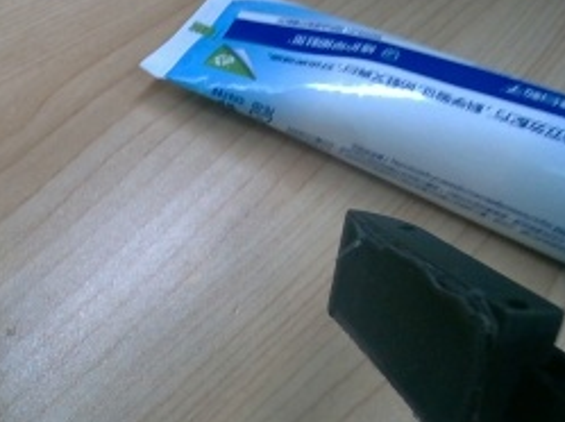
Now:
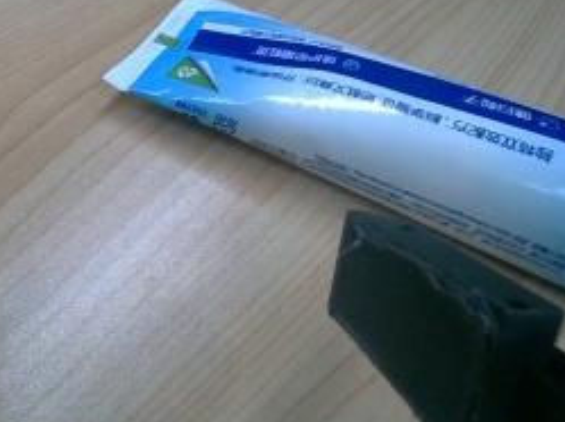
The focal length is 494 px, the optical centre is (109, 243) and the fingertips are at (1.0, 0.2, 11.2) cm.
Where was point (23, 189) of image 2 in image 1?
[61, 173]
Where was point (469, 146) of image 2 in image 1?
[511, 136]
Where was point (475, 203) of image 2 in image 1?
[515, 193]
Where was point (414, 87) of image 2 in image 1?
[455, 76]
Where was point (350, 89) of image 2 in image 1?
[390, 78]
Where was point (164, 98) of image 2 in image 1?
[201, 86]
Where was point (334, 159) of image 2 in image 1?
[371, 148]
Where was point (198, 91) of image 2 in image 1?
[235, 79]
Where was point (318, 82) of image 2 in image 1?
[357, 71]
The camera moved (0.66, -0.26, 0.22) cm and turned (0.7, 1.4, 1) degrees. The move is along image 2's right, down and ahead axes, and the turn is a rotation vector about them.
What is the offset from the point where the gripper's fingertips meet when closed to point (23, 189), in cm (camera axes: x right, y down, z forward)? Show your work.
In image 1: (61, 173)
Lens distortion: small
Corrected for the turn = (61, 173) rotated by (-0.7, -1.4, -1) degrees = (48, 180)
Disparity in x = 48 - 23 = 25 px
Pixels from centre = 48 - 109 = -61 px
Depth = (focal length * move right - pixels from centre * move ahead) / disparity = (494 * 0.66 - (-61) * 0.22) / 25 = (326.04 - (-13.42)) / 25 = 339.46 / 25 = 13.6 cm
Right of the camera = (x - centre x) * depth / focal length = (23 - 109) * 13.6 / 494 = -2.4 cm
Down from the camera = (y - centre y) * depth / focal length = (189 - 243) * 13.6 / 494 = -1.5 cm
Offset = (right, down, depth) - fingertips = (-2.4, -1.5, 13.6) - (1.0, 0.2, 11.2) = (-3.4, -1.7, 2.4) cm
Between the fingers? no
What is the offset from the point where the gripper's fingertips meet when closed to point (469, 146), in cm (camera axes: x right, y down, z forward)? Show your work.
In image 1: (511, 136)
Lens distortion: small
Corrected for the turn = (511, 136) rotated by (-0.7, -1.4, -1) degrees = (488, 138)
Disparity in x = 488 - 469 = 19 px
Pixels from centre = 488 - 109 = 379 px
Depth = (focal length * move right - pixels from centre * move ahead) / disparity = (494 * 0.66 - 379 * 0.22) / 19 = (326.04 - 83.38) / 19 = 242.66 / 19 = 12.8 cm
Right of the camera ~ 9.5 cm
Down from the camera ~ -2.5 cm
Offset = (right, down, depth) - fingertips = (9.5, -2.5, 12.8) - (1.0, 0.2, 11.2) = (8.5, -2.7, 1.6) cm
Between the fingers? no
